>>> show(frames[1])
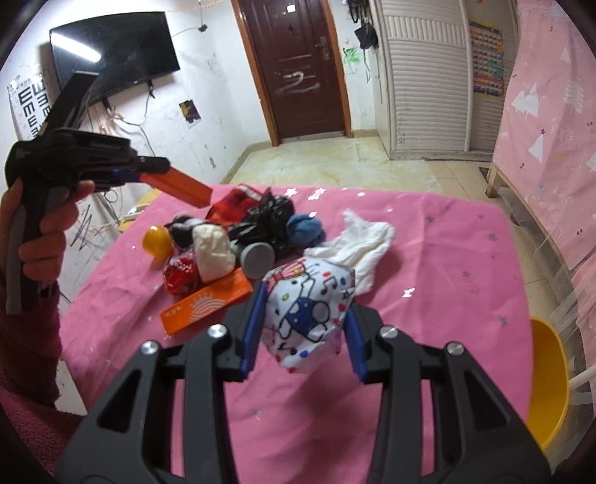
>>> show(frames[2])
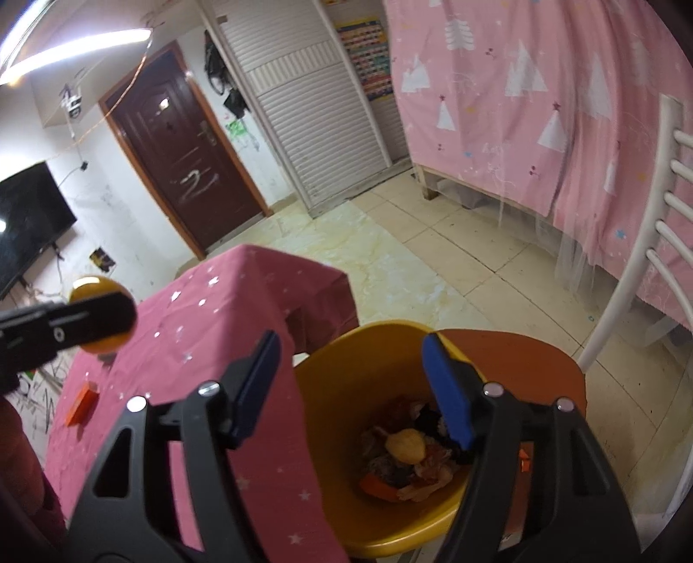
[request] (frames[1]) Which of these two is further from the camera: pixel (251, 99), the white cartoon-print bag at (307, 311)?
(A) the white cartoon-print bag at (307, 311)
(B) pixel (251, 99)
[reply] (B) pixel (251, 99)
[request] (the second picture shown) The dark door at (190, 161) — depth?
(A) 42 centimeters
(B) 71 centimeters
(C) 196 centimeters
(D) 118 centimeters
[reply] (C) 196 centimeters
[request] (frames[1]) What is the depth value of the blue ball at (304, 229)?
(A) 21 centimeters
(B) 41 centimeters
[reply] (A) 21 centimeters
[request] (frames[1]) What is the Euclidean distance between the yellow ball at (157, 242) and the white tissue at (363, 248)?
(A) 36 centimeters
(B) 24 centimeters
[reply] (B) 24 centimeters
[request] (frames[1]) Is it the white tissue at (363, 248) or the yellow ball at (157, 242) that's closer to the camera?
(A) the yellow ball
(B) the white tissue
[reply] (B) the white tissue
